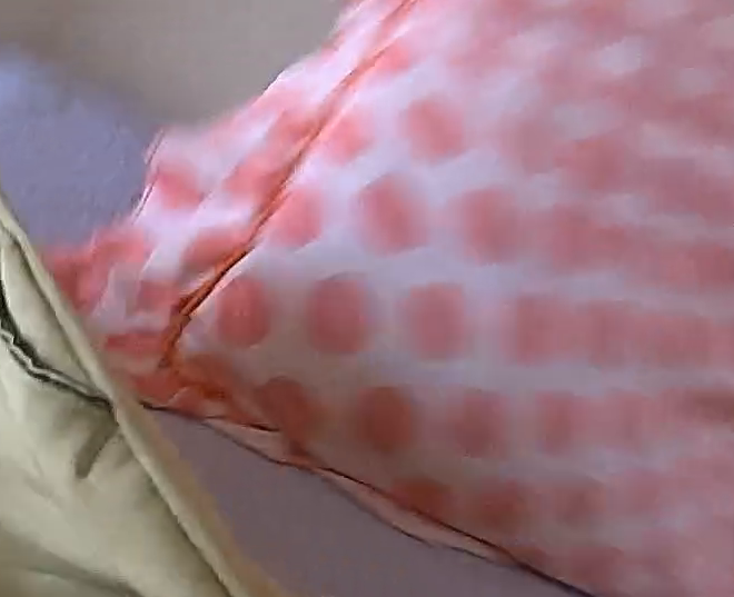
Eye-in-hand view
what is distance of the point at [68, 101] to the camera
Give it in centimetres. 35.6
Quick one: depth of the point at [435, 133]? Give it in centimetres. 27.4
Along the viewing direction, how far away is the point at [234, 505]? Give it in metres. 0.228
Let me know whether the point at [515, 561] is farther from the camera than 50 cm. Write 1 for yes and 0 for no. 0
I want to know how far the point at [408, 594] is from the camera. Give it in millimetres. 251
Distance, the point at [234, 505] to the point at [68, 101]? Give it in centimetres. 26.1
